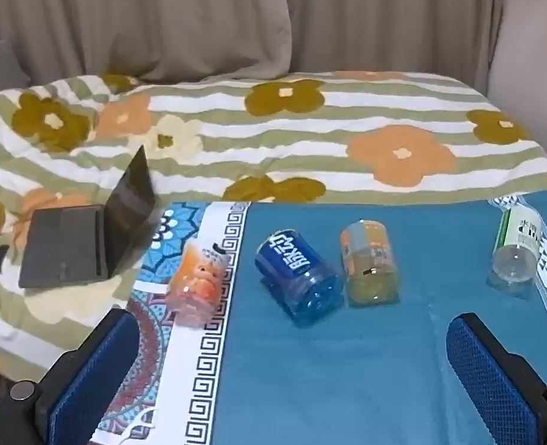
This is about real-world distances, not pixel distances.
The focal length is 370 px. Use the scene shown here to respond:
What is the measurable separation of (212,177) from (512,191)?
2.467 feet

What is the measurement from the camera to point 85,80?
4.307ft

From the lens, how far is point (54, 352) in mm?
601

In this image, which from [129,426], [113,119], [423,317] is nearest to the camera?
[129,426]

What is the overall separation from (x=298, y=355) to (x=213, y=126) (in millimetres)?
878

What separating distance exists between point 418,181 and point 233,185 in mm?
456

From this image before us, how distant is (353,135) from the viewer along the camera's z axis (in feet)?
3.25

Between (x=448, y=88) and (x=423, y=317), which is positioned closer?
(x=423, y=317)

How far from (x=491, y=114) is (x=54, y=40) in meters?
1.77

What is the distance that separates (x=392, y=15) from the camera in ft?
4.21

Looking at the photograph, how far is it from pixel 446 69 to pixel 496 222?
1.25 meters

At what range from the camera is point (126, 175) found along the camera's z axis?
2.814 feet

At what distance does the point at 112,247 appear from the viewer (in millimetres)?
781

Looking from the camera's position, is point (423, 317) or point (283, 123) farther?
point (283, 123)

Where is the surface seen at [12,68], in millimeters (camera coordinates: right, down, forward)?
(-1163, -658, 1204)

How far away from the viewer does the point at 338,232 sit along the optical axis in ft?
1.60

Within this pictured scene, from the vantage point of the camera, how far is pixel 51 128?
1.05 meters

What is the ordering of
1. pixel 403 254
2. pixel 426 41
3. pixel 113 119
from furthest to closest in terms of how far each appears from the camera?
1. pixel 426 41
2. pixel 113 119
3. pixel 403 254

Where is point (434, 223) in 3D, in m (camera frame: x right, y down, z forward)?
(0.227, 0.002, 0.484)

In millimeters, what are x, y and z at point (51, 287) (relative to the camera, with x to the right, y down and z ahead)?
(-470, 139, 663)

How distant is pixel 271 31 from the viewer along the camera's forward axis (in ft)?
3.98

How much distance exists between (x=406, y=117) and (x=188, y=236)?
0.83m

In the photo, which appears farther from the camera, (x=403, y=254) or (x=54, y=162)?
(x=54, y=162)
